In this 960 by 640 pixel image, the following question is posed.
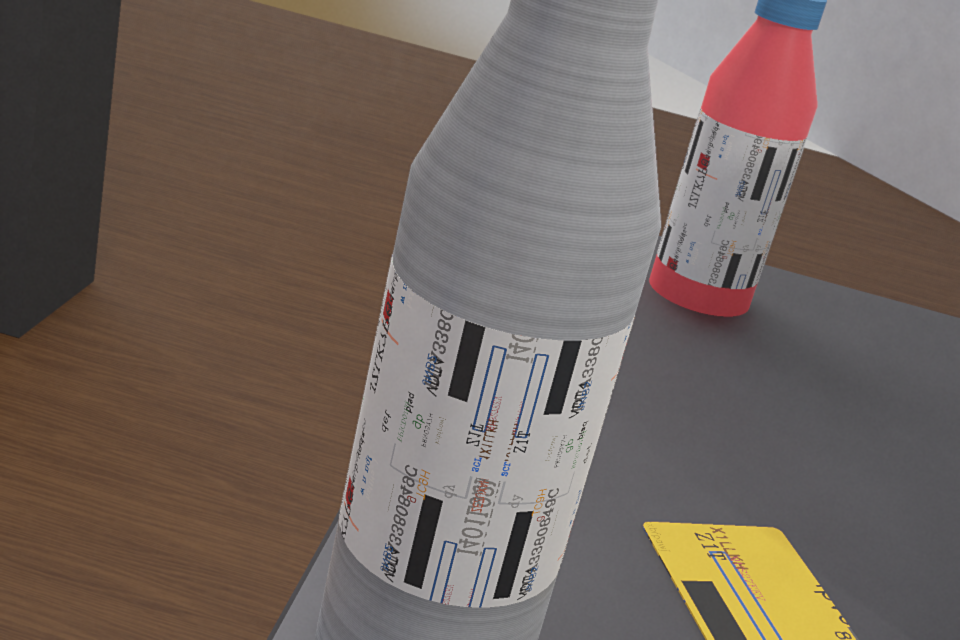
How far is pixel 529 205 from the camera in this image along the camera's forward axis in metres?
0.270

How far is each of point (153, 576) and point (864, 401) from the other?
1.403m

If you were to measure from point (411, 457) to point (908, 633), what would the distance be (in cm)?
20.6

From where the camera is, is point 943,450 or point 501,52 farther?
point 943,450

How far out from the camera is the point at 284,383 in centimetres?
234.5

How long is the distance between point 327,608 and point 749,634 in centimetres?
13.8

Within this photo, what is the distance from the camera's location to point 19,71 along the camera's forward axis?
2.079 metres

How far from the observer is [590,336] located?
0.939 feet

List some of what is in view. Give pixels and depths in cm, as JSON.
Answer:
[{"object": "bottle", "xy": [741, 163], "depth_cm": 59.0}]

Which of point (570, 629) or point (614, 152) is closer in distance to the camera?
point (614, 152)

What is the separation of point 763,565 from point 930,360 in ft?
0.808

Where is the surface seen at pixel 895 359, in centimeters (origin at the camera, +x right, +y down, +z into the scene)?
(20.3, 1.9, 62.3)

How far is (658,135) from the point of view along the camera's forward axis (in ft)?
14.688

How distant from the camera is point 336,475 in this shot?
6.921 ft

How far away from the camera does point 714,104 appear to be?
0.593m

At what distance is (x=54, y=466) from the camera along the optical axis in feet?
6.440

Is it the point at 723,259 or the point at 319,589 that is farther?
the point at 723,259

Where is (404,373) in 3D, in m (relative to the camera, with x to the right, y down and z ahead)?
(-0.018, 0.012, 0.295)
